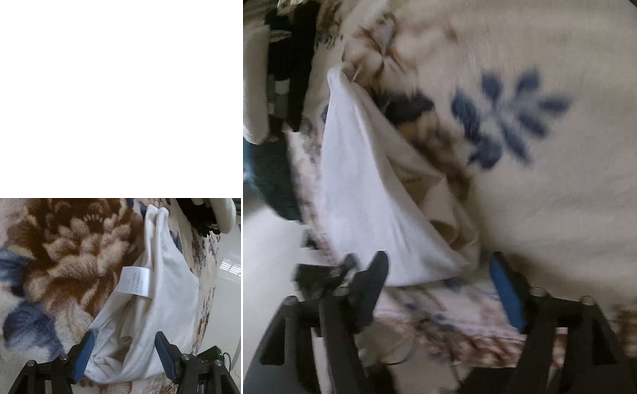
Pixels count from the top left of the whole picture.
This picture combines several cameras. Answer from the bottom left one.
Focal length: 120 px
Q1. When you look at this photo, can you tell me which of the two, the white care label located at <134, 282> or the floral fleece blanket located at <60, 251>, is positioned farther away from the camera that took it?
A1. The white care label is the more distant one.

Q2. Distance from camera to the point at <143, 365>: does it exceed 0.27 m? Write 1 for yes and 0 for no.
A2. 0

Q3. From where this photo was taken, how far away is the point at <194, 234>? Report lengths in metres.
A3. Looks like 0.29 m.

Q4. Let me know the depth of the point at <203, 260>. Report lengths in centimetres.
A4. That's 38 cm.

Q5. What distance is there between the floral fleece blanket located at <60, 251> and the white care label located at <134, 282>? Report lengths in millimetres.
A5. The distance is about 71 mm.

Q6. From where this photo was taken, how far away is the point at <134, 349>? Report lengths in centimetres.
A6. Close to 11 cm.

